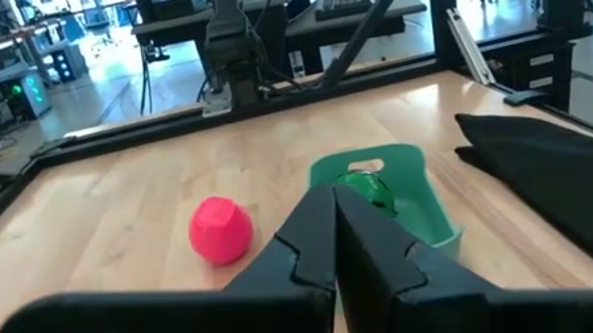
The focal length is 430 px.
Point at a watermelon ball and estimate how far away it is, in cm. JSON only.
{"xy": [222, 225], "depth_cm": 36.3}
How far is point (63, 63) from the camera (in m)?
4.56
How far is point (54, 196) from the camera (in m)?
0.60
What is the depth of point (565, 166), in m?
0.39
